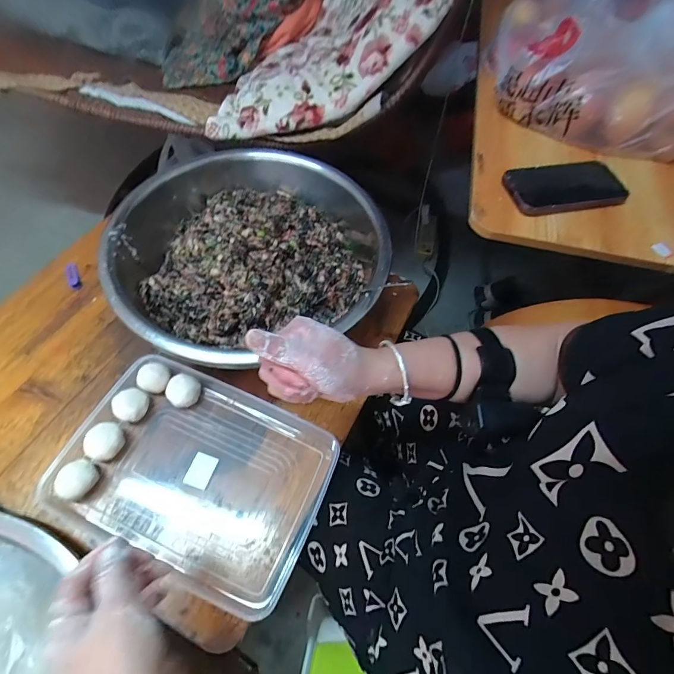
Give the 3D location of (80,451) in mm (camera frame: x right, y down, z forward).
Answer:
(-317, 142, 480)

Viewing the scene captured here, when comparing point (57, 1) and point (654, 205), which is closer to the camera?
point (654, 205)

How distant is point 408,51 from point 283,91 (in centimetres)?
24.6

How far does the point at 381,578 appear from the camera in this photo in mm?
443

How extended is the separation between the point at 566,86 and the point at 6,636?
3.027 feet

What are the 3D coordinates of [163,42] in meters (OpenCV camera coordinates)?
(-0.476, -0.809, 1.064)

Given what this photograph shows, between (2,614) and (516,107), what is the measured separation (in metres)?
0.896

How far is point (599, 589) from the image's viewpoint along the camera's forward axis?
0.659ft

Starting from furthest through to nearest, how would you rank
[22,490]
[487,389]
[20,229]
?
[20,229]
[22,490]
[487,389]

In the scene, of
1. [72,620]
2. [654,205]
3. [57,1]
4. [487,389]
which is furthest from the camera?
[57,1]

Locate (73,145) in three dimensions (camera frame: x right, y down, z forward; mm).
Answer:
(-852, -621, 1257)

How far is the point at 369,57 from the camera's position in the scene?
0.656 metres

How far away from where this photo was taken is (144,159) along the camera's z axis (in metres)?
1.330

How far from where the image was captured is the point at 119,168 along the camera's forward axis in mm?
1318

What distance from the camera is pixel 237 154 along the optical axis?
62.1cm

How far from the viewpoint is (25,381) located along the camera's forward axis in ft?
1.775

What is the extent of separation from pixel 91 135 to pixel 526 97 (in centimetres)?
128.9

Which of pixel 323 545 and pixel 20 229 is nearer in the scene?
pixel 323 545

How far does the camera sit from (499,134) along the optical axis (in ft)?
2.032

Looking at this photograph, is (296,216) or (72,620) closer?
(72,620)

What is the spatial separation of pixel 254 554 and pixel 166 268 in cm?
40.9

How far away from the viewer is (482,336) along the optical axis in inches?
16.09

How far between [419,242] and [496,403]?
3.436 feet
